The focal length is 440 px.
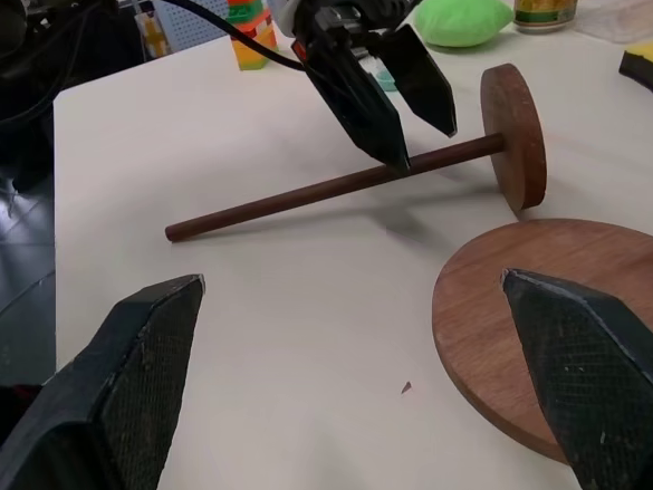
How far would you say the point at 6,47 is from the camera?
26.5 cm

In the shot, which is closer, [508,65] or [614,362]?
[614,362]

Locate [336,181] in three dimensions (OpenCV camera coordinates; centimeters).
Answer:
(0.6, -4.2, 28.9)

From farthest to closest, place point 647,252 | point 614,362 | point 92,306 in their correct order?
1. point 92,306
2. point 647,252
3. point 614,362

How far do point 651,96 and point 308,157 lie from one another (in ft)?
0.944

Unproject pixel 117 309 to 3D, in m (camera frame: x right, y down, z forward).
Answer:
(-0.036, 0.011, 0.075)

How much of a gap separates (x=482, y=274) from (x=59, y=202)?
38.7cm

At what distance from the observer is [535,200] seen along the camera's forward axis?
259mm

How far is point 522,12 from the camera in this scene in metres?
0.496

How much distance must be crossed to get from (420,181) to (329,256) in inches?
3.72

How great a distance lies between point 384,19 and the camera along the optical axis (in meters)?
0.253

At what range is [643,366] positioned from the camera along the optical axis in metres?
0.064

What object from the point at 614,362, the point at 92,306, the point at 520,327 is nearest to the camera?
the point at 614,362

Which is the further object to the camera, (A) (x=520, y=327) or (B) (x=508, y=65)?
(B) (x=508, y=65)

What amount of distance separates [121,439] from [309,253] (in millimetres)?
233

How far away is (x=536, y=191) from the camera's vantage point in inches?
9.99

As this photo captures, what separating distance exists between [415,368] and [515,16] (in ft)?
1.533

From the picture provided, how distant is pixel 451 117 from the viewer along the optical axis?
0.297 metres

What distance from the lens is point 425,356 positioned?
224 mm

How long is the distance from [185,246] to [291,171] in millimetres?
108

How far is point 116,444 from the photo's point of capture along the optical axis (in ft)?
0.194

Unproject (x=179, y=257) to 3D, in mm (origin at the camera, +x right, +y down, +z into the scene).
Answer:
(-107, 9, 314)
